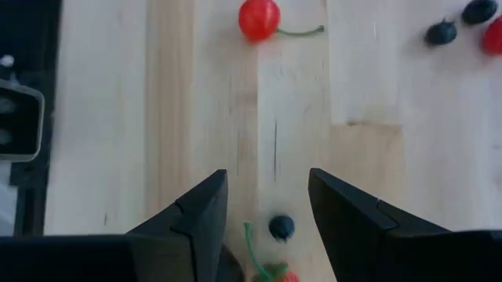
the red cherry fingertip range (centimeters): 10
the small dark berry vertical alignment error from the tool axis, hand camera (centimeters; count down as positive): +5
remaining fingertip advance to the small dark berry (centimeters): 3
